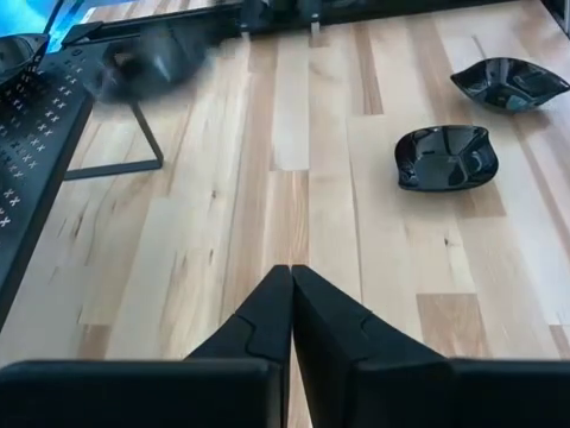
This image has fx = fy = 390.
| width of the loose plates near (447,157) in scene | 8.9 centimeters. |
